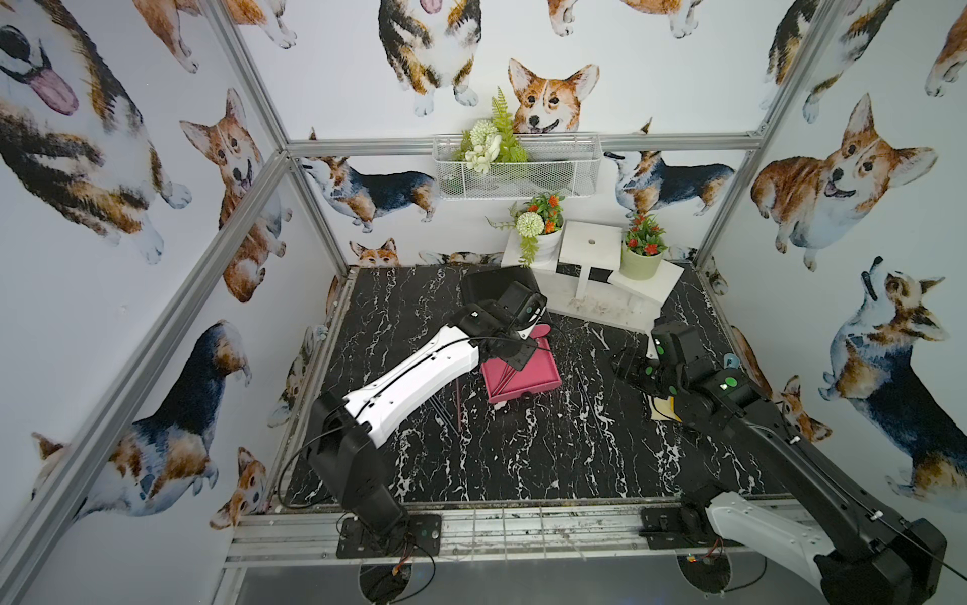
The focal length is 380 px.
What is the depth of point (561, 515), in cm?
78.6
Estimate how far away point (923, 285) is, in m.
0.61
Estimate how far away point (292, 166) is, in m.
0.96
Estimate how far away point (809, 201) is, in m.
0.84
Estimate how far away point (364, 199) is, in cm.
108.2
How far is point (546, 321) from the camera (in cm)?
88.4
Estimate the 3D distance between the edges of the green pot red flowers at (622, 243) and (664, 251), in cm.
9.9
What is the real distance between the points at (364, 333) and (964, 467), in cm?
121.3
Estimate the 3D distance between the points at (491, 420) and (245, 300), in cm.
60.2
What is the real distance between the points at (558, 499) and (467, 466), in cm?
20.9
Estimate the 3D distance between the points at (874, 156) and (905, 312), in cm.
29.3
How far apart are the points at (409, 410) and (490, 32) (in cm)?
76.7
